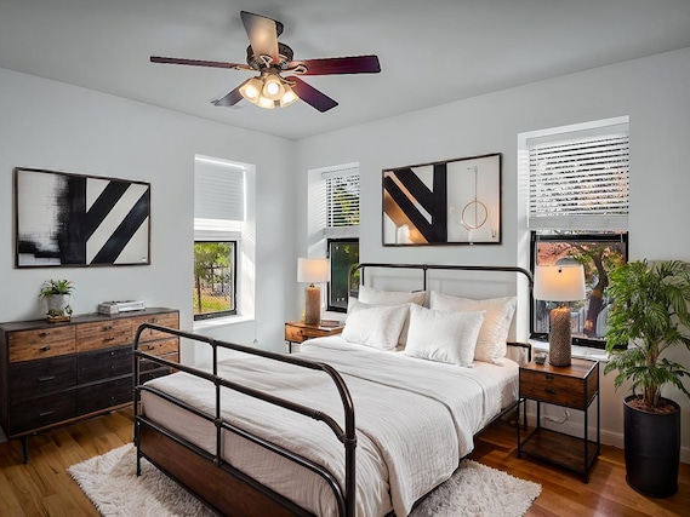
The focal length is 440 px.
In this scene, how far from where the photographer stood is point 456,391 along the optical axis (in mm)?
2632

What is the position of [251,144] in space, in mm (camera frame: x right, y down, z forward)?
(-1045, -1274, 4904)

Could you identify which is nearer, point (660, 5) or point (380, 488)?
point (380, 488)

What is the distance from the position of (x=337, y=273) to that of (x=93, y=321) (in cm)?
267

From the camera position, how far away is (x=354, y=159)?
15.6 feet

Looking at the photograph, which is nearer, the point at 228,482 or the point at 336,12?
the point at 228,482

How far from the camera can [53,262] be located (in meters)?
3.48

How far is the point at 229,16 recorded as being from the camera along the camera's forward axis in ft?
8.19

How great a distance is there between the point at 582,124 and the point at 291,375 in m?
2.82

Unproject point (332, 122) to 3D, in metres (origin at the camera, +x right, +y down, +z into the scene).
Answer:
(-0.13, -1.43, 4.63)

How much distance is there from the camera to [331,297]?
531 centimetres

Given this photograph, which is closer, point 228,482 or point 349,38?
point 228,482

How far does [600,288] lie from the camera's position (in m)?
3.47

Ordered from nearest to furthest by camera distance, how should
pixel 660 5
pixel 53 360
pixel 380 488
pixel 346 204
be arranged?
pixel 380 488, pixel 660 5, pixel 53 360, pixel 346 204

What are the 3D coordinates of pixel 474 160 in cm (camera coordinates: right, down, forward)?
(114, -86, 387)

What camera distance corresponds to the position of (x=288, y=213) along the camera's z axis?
533 centimetres

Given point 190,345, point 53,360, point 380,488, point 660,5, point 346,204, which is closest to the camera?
point 380,488

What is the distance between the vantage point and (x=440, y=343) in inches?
127

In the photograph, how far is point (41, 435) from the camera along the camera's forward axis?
3375 millimetres

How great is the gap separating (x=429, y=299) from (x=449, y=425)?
175 centimetres

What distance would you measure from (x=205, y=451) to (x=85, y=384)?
1.62 m

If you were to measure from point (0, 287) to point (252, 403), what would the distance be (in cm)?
234

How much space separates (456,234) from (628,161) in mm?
1404
